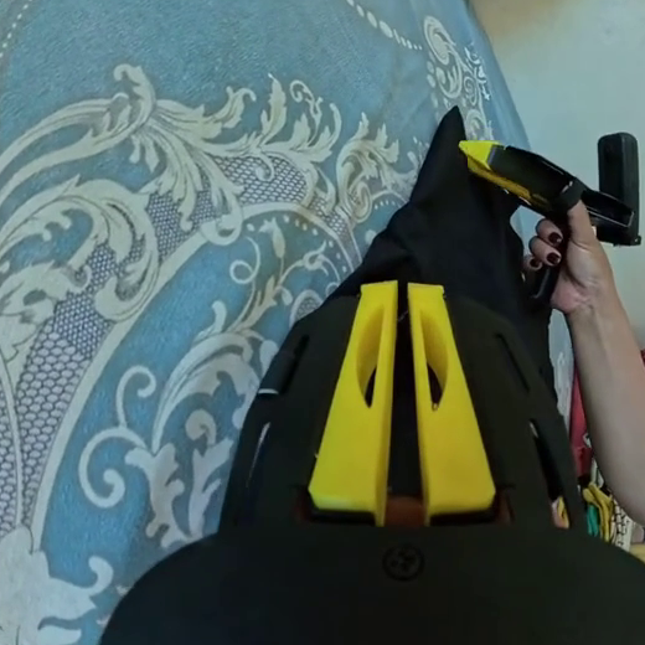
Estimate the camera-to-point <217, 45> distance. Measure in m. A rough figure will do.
0.15
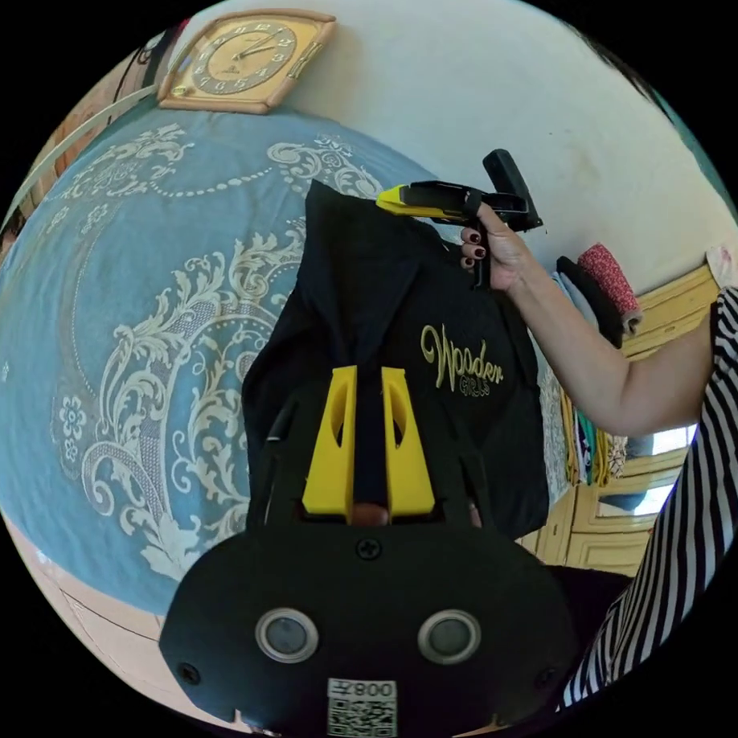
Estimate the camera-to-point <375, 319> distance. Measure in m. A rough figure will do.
0.29
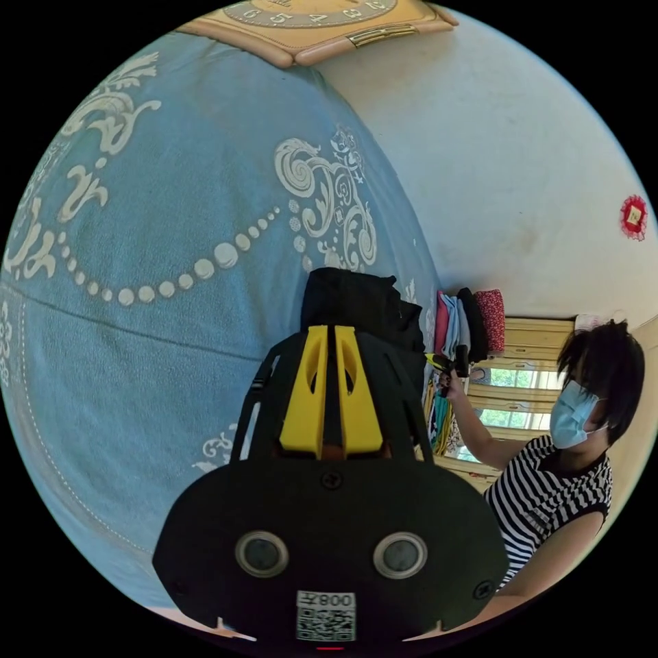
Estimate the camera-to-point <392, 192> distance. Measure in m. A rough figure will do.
0.43
